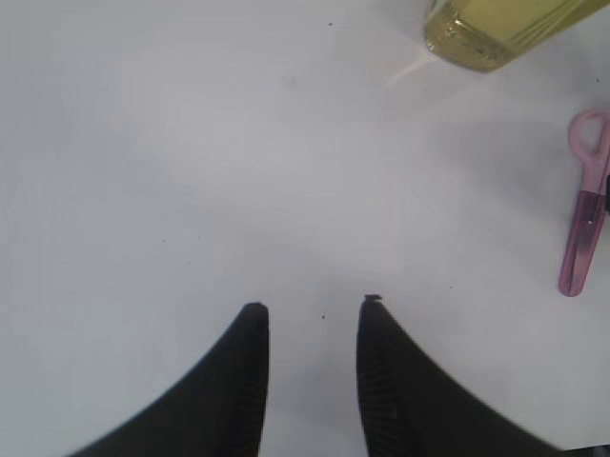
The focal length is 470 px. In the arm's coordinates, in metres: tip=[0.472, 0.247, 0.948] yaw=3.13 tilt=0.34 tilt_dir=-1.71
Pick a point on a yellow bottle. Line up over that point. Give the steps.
Yellow bottle: pixel (495, 29)
Where the gripper would land: (297, 253)
Error right in the image ≈ 0.107 m
Error up in the image ≈ 0.128 m
Image right, in the arm's axes = (cos(yaw), sin(yaw)) = (cos(3.13), sin(3.13)) = (-1.000, 0.012)
Image up, in the arm's axes = (-sin(yaw), cos(yaw)) = (-0.012, -1.000)
Move = error right · image right + error up · image up = 0.107 · (-1.000, 0.012) + 0.128 · (-0.012, -1.000) = (-0.109, -0.127) m
New position = tip + move = (0.472, 0.247) + (-0.109, -0.127) = (0.363, 0.120) m
Length of the move = √((-0.109)² + (-0.127)²) = 0.167 m
Already lined up (within 0.02 m)? 0.167 ≥ 0.02, so no
